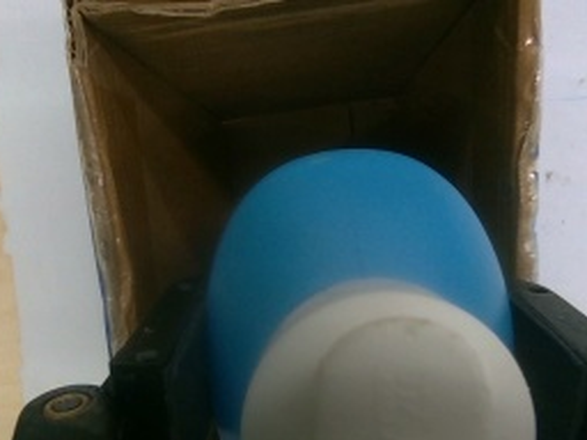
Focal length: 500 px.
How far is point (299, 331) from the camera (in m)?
0.065
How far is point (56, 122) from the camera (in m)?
0.290
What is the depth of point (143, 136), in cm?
13.9
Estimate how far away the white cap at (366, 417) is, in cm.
6.6
